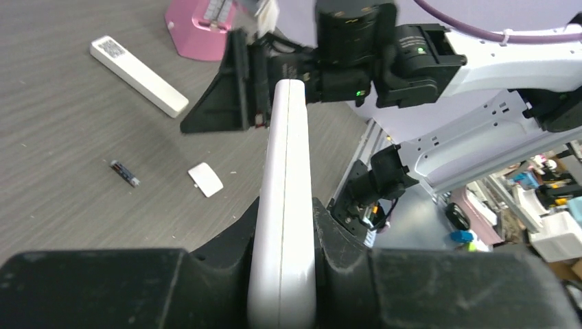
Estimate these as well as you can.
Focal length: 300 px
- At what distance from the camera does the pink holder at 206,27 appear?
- about 51.2 centimeters
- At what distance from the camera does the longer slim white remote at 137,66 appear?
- about 44.5 centimeters
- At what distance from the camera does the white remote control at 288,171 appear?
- about 10.0 centimeters
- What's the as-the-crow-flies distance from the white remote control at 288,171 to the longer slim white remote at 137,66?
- about 44.2 centimeters
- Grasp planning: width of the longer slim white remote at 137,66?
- about 3.8 centimeters
